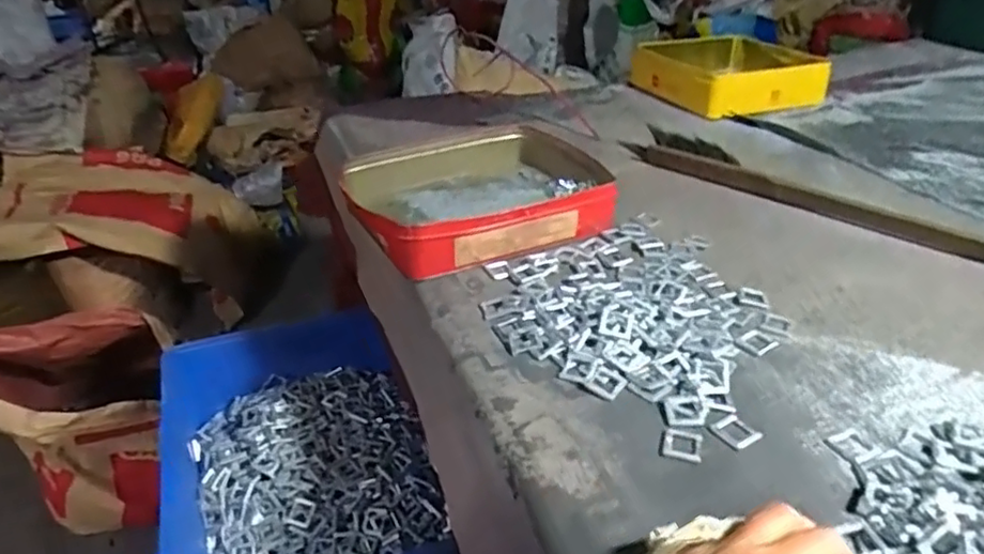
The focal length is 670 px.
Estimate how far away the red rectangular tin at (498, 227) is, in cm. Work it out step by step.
Edge pixels: (364, 229), (607, 169)
True size ≈ 27.5 cm
Apparent size = √((607 - 364)² + (229 - 169)²) = 250 px
Distance from the camera = focal length · true size / apparent size = 670 · 27.5 / 250 = 73.7 cm
